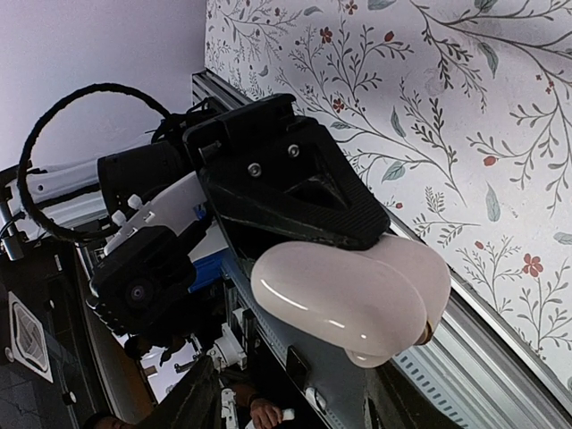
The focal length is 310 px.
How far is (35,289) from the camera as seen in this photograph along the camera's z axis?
354.8 centimetres

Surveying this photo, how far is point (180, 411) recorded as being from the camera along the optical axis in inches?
2.38

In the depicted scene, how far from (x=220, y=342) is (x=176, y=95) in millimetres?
814

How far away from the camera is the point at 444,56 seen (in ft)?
0.621

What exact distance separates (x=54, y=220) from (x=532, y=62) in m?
0.422

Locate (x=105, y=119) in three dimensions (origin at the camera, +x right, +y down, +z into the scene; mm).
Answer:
(-409, -210, 579)

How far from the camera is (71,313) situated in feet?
12.735

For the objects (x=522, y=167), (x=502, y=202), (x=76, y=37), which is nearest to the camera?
(x=522, y=167)

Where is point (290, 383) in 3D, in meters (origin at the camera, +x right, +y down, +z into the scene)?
(0.008, 0.462, 0.738)

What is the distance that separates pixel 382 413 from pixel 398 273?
45 millimetres

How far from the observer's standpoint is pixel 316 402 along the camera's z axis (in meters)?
0.570

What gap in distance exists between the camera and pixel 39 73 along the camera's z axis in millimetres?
423

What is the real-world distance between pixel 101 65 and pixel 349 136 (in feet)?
1.761

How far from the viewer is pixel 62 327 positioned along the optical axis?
3.596m

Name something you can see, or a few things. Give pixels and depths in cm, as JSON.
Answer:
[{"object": "case", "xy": [357, 296], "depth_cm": 6.7}]

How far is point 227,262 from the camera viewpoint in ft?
2.718

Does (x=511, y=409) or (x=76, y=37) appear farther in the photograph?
(x=76, y=37)

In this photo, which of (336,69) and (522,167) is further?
(336,69)
